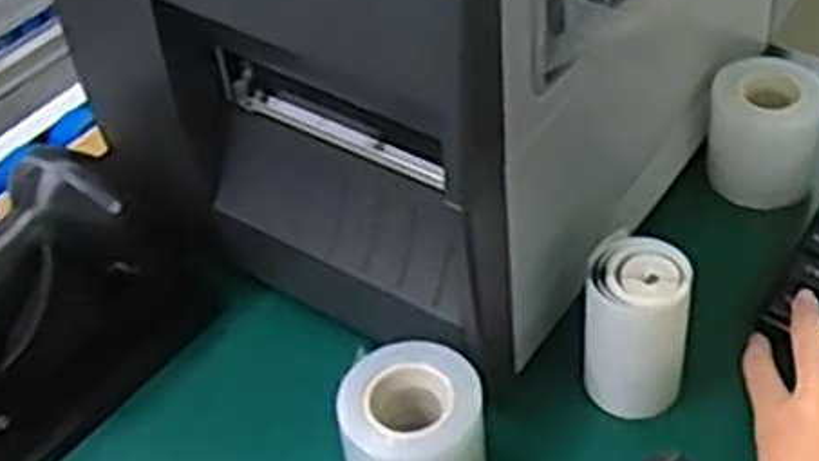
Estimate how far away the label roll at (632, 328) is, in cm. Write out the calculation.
Edge pixels: (644, 235), (625, 421)
Actual span ≈ 8.8 cm
Span in pixels = √((644 - 625)² + (421 - 235)²) = 187 px
Focal length ≈ 1150 px
Distance from the camera = focal length · actual span / span in pixels = 1150 · 8.8 / 187 = 54.1 cm
